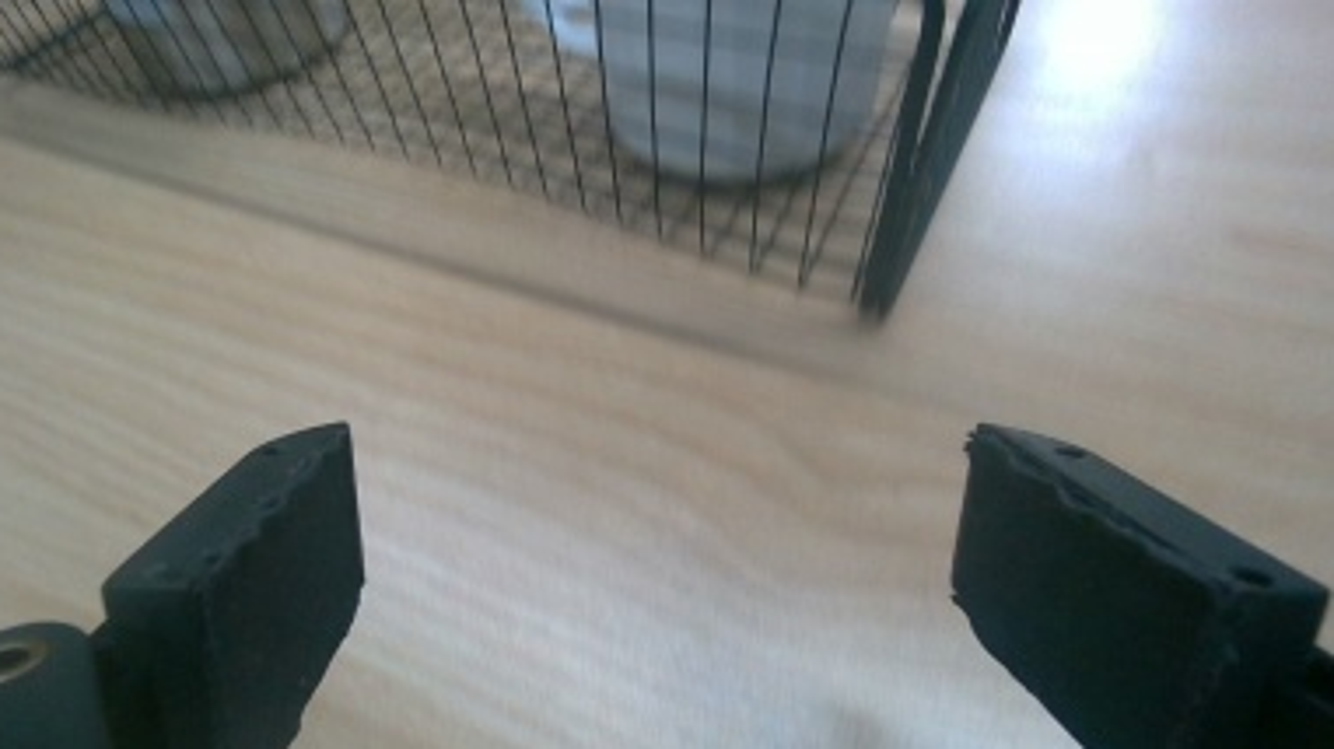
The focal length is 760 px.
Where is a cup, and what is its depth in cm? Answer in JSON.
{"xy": [211, 47], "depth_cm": 27.4}
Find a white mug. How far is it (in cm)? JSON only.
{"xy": [754, 82], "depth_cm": 18.6}
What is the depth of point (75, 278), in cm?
23.1
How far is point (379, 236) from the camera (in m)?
0.227
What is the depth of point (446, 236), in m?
0.223
